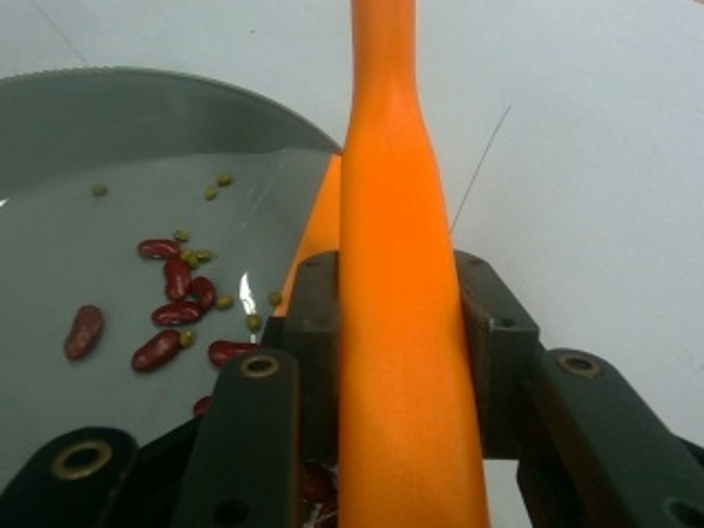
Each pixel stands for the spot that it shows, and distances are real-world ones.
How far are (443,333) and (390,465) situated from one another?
0.02 meters

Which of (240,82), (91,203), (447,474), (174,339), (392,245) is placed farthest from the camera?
(240,82)

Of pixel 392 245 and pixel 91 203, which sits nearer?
pixel 392 245

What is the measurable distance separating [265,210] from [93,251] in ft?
0.21

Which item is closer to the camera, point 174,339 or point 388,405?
point 388,405

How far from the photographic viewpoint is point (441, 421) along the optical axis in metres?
0.08

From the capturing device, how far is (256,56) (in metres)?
0.23

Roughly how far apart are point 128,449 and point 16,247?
14.9cm

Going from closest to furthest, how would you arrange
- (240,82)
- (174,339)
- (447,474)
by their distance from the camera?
(447,474), (174,339), (240,82)

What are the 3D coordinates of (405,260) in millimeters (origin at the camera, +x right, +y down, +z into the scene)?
(10, -1, 92)

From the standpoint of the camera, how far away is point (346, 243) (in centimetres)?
9.8

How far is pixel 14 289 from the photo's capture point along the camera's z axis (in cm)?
16.1

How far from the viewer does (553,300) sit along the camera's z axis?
0.535 feet

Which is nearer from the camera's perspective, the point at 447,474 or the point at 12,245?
the point at 447,474

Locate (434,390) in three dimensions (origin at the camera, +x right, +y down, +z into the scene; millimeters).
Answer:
(14, 21, 78)

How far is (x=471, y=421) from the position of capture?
7.8cm

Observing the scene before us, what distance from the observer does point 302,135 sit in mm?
199

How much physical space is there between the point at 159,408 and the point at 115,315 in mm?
37

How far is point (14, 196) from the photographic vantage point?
0.591 ft

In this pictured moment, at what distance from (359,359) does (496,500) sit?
6.2 centimetres

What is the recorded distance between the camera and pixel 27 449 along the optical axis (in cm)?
13.3

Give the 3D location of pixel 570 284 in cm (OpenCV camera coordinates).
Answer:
(7.6, 0.7, 16.7)

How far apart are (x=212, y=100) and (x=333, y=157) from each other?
0.174ft
